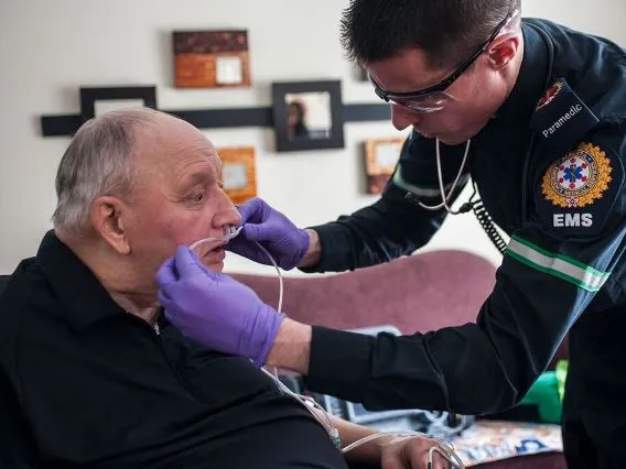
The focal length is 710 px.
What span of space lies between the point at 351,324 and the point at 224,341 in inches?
57.6

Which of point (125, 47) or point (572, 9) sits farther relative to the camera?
point (572, 9)

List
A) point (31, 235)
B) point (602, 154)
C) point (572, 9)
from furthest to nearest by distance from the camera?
point (572, 9) > point (31, 235) > point (602, 154)

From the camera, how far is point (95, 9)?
2716 millimetres

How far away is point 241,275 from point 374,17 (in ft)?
4.94

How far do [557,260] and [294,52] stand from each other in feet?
6.33

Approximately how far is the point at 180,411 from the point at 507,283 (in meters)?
0.64

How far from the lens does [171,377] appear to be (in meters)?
1.34

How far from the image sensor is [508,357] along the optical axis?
4.03 feet

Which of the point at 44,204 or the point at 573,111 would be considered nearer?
the point at 573,111

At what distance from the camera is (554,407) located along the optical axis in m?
2.52

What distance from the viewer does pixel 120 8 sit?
2.73 m

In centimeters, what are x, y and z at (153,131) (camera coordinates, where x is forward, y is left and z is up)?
(139, 31, 20)

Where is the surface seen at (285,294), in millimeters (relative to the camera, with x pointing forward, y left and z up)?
(2612, 99, -221)

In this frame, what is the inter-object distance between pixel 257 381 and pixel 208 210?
36 centimetres

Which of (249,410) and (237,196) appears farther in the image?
(237,196)

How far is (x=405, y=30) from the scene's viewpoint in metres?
1.22

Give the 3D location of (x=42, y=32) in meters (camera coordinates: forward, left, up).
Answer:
(2.68, 1.02, 0.76)

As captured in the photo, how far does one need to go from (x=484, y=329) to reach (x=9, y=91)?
214 centimetres

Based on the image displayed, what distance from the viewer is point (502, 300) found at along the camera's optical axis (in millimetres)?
1259

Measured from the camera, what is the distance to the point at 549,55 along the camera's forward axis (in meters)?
1.39

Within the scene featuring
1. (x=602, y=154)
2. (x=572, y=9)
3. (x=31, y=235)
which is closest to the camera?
(x=602, y=154)

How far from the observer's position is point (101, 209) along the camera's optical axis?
134 cm
